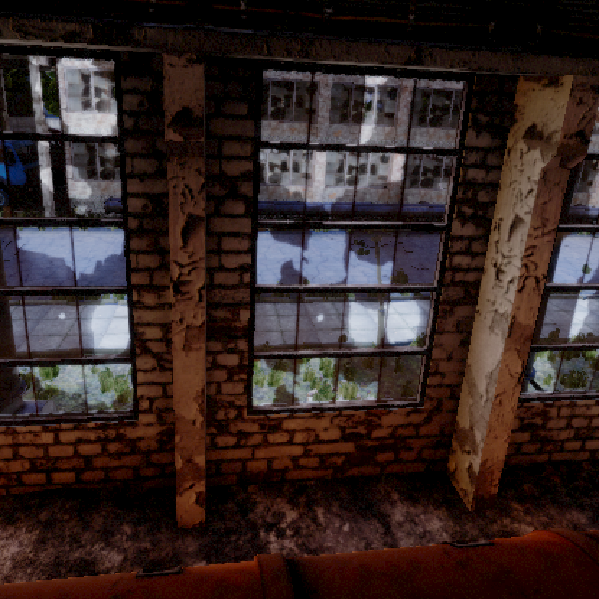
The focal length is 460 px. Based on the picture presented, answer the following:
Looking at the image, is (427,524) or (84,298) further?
(84,298)

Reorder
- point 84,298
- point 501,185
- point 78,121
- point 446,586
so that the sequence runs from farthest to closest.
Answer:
point 78,121
point 84,298
point 501,185
point 446,586

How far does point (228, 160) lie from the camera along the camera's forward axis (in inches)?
227

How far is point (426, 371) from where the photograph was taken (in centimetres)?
765

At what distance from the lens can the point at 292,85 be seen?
32.4 m

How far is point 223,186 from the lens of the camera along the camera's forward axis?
588cm

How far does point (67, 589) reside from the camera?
416 cm

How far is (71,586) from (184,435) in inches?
91.0

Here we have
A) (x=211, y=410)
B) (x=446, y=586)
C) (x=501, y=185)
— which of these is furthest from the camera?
(x=211, y=410)

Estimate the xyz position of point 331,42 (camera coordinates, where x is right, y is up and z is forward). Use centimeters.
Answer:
(33, 267, 448)

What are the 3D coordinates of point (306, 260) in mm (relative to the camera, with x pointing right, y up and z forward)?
(286, 1782, 19781)

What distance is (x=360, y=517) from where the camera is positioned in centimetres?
759

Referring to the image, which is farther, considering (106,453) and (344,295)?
(344,295)

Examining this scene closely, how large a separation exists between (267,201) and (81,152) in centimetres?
1089

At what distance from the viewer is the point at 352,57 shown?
15.0 feet

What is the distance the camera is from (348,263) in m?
19.7

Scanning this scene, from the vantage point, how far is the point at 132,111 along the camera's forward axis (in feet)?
17.5

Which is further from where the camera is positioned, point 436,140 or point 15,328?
point 436,140

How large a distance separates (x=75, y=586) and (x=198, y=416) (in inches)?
92.7

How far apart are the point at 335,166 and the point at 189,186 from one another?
1268 inches

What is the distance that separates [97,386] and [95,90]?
2346cm

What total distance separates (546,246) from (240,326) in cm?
428

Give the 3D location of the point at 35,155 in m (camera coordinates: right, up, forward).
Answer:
(-16.78, 9.23, 27.85)
